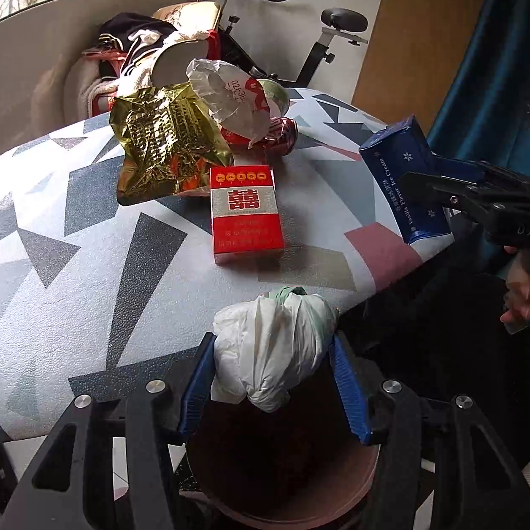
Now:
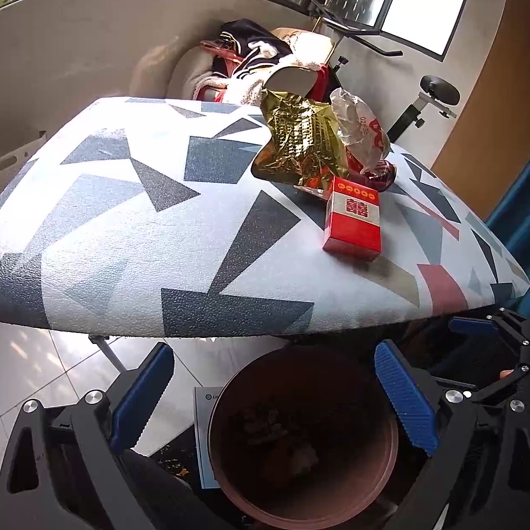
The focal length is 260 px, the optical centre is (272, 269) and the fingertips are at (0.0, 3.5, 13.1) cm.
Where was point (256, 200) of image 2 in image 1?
[136, 229]
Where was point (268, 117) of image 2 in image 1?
[122, 129]
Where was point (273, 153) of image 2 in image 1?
[136, 169]
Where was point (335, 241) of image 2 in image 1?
[223, 254]
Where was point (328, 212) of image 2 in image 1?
[211, 217]
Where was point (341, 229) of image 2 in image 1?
[227, 237]
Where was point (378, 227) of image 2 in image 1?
[276, 214]
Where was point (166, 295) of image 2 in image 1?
[74, 384]
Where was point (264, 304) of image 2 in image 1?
[162, 363]
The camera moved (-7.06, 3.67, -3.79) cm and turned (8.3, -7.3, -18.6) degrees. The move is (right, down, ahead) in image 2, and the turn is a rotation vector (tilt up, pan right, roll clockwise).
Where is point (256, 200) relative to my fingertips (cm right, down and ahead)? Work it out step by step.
In image 1: (136, 229)
Lens distortion: too large to triangulate
Depth by eye: about 28.3 cm
Right of the camera: about -1.8 cm
Down from the camera: about -7.8 cm
From the fingertips = (right, down, depth) - fingertips = (-1.8, -7.8, 28.3) - (0.0, 3.5, 13.1) = (-1.8, -11.3, 15.2) cm
Would closing now pinch that exact spot? no
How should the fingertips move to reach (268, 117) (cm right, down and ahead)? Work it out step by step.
In image 1: (122, 129)
Lens distortion: too large to triangulate
Depth by eye: about 27.1 cm
Right of the camera: about -0.5 cm
Down from the camera: about -18.0 cm
From the fingertips = (right, down, depth) - fingertips = (-0.5, -18.0, 27.1) - (0.0, 3.5, 13.1) = (-0.5, -21.5, 14.0) cm
Would closing now pinch that exact spot? no
